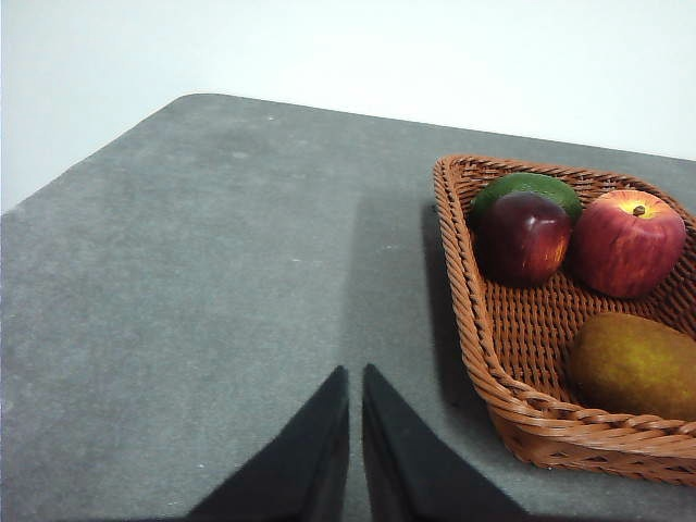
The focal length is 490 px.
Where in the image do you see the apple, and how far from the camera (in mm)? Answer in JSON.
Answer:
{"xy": [629, 241], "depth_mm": 329}

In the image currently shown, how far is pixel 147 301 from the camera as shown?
0.311 m

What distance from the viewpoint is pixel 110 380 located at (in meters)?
0.256

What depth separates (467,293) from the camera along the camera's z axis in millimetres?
267

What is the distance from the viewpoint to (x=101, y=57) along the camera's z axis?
0.670 meters

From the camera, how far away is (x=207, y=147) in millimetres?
536

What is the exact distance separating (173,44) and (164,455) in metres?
0.592

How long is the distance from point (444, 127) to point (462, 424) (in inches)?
20.58

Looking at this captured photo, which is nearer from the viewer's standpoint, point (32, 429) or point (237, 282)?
point (32, 429)

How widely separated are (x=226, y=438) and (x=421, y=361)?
0.119m

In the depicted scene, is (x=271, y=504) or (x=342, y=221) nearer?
(x=271, y=504)

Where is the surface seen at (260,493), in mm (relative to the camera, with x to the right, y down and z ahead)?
(-14, 34, 72)

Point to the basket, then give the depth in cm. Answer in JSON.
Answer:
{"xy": [468, 325], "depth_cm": 24.3}

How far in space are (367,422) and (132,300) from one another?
9.82 inches

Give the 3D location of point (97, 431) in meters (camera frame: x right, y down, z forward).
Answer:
(-0.120, 0.079, 0.230)

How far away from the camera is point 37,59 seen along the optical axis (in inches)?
26.53

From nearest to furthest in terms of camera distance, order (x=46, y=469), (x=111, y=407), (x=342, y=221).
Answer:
(x=46, y=469) → (x=111, y=407) → (x=342, y=221)

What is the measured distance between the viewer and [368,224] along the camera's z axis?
0.430 m

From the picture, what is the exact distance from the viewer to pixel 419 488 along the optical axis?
7.2cm
